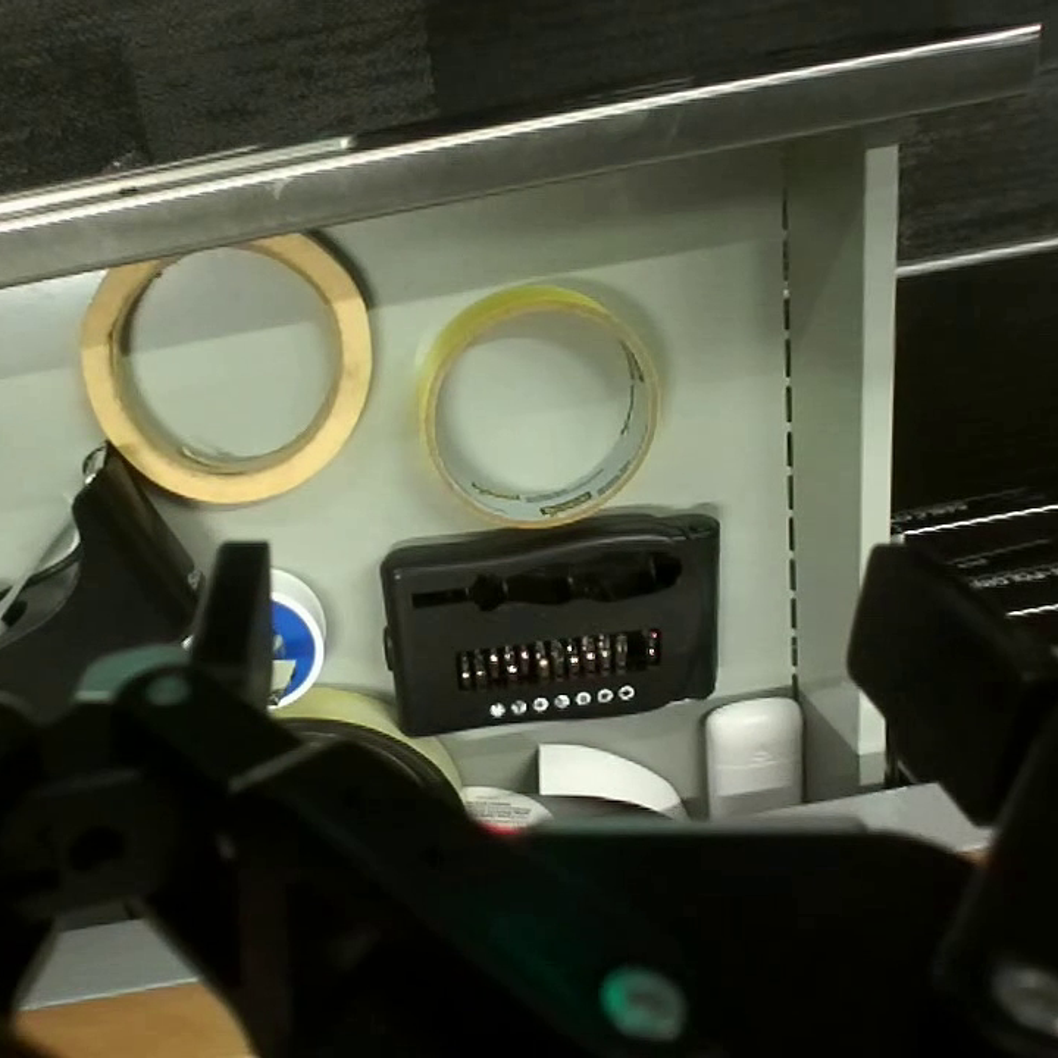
Sanity check: how long is the thing @ <554, 623> really? Approximately 13.4 centimetres
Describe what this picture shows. A dark gripper is above a light grey drawer holding rolls of tape, a black case of screwdriver bits, a white rounded object and other items.
Which one's further back, the pulled-out drawer @ <531, 172> or the thing @ <554, 623>? The thing @ <554, 623>
Jaw opening for the thing @ <554, 623>? Approximately 8.0 centimetres
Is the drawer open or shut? It's open.
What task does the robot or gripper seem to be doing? It seems to be reaching towards the things in a drawer, perhaps to pick one up.
